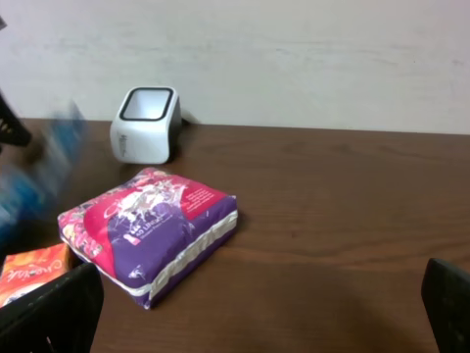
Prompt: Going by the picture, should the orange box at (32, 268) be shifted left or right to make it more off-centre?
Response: left

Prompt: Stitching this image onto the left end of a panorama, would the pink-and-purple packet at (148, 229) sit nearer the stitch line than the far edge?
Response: no

